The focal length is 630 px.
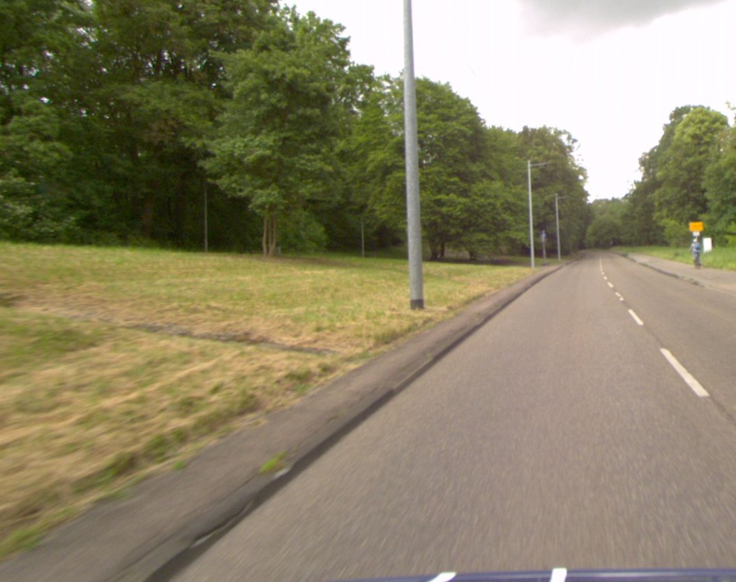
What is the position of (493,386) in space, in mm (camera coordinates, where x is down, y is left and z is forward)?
(1197, -1613, 7873)

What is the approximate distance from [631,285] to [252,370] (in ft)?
61.1

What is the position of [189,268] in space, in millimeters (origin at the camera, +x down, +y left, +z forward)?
(-665, 4377, 19430)

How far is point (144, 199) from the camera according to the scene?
36.0 m

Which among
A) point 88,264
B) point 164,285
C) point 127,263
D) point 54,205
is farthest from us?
point 54,205

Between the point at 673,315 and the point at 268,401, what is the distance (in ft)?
31.0

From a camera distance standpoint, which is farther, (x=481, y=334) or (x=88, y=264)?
(x=88, y=264)

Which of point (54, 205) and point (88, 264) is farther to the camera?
point (54, 205)

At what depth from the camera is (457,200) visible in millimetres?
50488

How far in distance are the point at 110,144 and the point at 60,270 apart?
57.0 ft

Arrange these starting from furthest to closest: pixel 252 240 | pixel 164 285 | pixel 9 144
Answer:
pixel 252 240 → pixel 9 144 → pixel 164 285

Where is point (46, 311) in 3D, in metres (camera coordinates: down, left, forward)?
(0.27, 4.59, 11.77)

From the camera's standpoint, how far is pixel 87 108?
34.8m

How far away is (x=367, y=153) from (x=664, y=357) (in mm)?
58412

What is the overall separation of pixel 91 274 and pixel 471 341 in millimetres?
8289

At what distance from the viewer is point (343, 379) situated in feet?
29.1

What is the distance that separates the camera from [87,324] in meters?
11.4

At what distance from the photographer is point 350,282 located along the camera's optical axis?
2040cm

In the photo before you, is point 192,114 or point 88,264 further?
point 192,114

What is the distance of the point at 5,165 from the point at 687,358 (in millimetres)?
24986

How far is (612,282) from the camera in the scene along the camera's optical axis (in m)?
24.3

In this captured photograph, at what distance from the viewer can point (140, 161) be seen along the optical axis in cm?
3267

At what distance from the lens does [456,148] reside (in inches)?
2048
